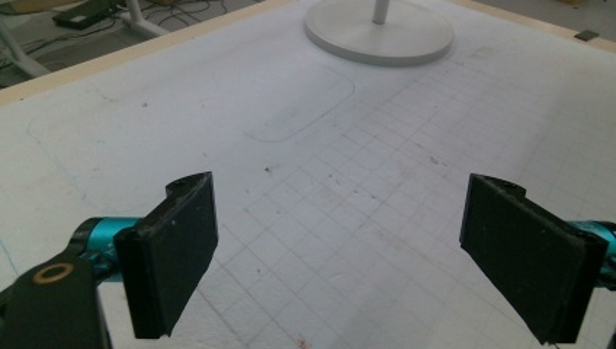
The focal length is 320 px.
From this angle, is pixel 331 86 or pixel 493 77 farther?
pixel 493 77

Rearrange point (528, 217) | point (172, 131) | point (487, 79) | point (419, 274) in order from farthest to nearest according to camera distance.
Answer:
point (487, 79) → point (172, 131) → point (419, 274) → point (528, 217)

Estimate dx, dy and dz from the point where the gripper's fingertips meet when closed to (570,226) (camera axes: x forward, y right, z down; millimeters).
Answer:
(-47, 46, 4)

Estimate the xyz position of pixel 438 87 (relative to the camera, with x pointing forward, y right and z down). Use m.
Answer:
(0.356, 0.147, -0.097)

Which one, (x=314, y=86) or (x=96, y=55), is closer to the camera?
(x=314, y=86)

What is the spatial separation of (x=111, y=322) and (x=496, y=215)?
0.20 meters

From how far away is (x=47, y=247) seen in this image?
8.20 inches

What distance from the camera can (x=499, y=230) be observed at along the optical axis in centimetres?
8.2

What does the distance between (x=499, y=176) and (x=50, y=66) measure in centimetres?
187.6

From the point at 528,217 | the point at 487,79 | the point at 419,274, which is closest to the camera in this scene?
the point at 528,217

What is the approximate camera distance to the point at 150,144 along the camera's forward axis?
277mm

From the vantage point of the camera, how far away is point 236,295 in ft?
0.63

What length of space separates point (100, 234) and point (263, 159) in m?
0.20

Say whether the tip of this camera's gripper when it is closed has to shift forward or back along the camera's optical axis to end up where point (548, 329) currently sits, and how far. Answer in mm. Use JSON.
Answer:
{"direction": "back", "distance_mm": 48}

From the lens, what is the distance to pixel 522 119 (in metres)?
0.32

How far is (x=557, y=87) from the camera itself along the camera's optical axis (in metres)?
0.37

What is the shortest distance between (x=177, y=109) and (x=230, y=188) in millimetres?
119

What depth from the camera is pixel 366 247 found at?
0.713 feet

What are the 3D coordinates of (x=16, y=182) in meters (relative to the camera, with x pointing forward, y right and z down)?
(0.243, -0.226, 0.007)

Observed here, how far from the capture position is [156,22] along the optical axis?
1.76 m

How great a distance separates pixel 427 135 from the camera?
0.985 ft

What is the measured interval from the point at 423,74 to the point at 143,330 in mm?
383

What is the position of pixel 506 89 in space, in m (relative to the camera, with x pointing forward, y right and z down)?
(0.361, 0.228, -0.097)

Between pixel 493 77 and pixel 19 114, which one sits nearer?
pixel 19 114

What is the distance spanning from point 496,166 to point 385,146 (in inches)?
3.83

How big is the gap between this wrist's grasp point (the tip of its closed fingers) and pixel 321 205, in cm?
12.8

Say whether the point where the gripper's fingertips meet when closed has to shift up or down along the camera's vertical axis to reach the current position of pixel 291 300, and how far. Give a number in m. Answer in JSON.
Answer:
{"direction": "down", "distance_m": 0.070}
